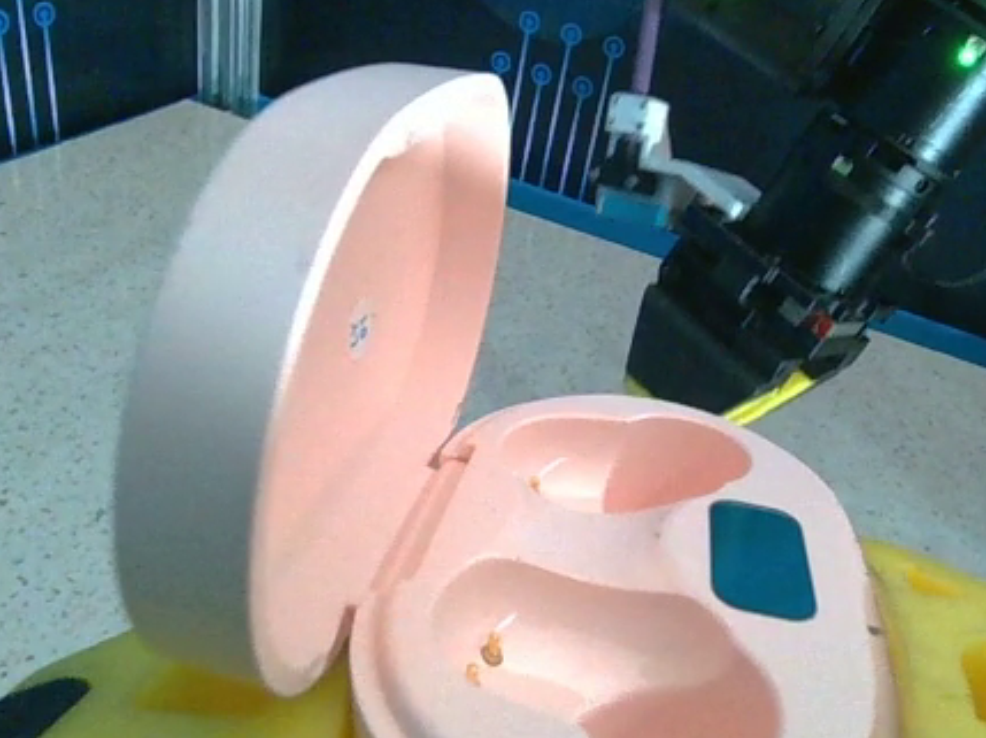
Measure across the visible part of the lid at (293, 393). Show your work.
Actual size ≈ 4.1 cm
Edge pixels: (199, 663), (407, 68)
Size in pixels = √((407 − 199)² + (663 − 68)²) = 630 px
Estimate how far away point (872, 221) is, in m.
0.32
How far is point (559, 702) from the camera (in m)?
0.06
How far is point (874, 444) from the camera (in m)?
0.53
